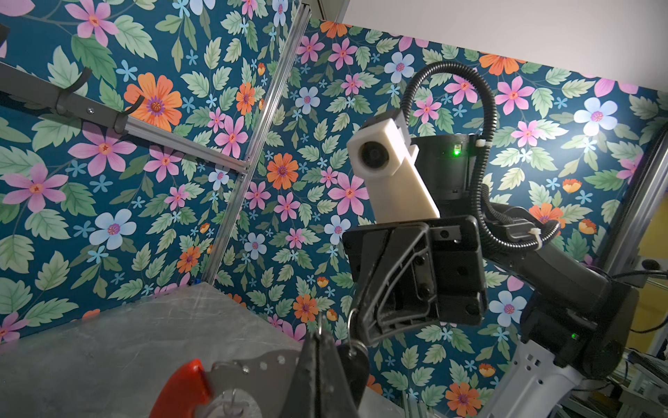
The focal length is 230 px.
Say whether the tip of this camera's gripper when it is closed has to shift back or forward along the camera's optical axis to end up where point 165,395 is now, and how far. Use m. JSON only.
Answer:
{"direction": "forward", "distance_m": 0.021}

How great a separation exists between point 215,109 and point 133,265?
16.78 inches

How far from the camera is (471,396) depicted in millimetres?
648

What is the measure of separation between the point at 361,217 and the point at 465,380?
0.52 m

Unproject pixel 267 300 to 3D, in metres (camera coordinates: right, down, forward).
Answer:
(-0.183, 0.290, 0.812)

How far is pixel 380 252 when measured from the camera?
160mm

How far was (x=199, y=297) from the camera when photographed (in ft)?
2.35

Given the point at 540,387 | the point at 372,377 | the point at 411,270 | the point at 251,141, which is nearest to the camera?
the point at 411,270

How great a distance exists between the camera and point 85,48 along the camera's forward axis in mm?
368

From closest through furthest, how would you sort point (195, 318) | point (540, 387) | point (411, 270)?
point (411, 270) < point (540, 387) < point (195, 318)

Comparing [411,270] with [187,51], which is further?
[187,51]

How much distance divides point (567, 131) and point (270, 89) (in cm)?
86.5

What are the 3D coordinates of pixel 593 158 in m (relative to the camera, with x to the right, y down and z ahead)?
(0.693, -0.126, 0.591)

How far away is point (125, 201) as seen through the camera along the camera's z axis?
0.51 m

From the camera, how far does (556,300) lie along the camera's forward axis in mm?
311

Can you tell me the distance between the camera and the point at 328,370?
71 mm

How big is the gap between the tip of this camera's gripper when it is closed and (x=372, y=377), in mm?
777

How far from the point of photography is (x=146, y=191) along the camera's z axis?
54.7 cm

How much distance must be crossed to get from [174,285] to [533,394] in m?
0.85

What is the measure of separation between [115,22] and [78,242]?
0.38 meters

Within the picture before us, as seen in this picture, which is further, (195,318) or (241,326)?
(241,326)

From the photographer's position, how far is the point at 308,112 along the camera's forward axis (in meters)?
0.80

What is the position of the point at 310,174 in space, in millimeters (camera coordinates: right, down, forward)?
(-35, -116, 788)

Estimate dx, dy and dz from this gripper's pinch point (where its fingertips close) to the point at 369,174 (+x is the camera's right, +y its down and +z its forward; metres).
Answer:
(0.037, -0.076, 0.076)

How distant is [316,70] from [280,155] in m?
0.29

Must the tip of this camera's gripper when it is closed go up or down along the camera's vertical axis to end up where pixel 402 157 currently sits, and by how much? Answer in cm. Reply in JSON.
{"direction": "up", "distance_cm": 8.5}

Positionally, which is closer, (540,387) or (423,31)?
(540,387)
